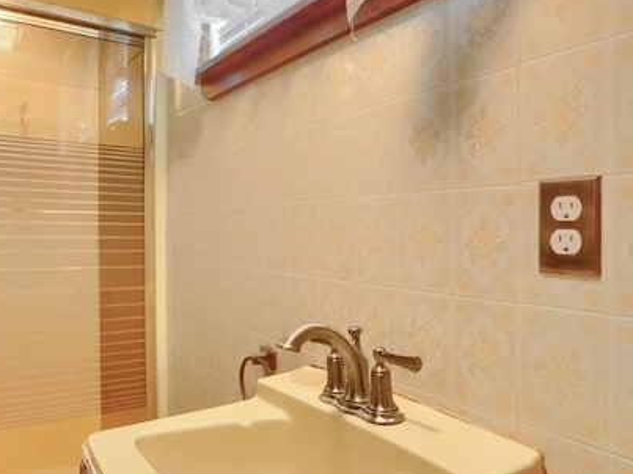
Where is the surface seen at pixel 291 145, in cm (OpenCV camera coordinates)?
(-6, -21, 109)

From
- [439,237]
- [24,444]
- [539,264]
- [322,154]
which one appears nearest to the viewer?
[539,264]

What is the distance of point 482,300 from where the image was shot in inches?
28.7

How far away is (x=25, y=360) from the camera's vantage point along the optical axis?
1.55m

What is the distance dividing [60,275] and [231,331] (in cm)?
78

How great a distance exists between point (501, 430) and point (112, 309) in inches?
57.2

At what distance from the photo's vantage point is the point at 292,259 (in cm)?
109

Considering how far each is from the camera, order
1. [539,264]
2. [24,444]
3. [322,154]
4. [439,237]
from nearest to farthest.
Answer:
[539,264], [439,237], [322,154], [24,444]

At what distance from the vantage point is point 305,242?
3.45 ft

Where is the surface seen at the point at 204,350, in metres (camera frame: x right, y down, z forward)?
(-0.35, 0.36, 1.47)

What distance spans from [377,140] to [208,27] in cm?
77

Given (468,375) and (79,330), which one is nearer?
(468,375)

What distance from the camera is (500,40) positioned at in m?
0.71

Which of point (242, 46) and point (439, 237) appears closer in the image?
point (439, 237)

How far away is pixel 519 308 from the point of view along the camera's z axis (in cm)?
69

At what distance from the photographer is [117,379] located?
1.70 metres

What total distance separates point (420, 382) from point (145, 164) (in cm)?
134

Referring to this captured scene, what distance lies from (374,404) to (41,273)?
4.48 feet

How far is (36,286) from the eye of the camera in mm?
1598

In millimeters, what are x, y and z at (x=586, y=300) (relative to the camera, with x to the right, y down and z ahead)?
(321, 78, 623)

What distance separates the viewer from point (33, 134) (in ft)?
5.42

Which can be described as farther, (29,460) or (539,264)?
(29,460)

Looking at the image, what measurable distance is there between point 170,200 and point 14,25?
79 cm
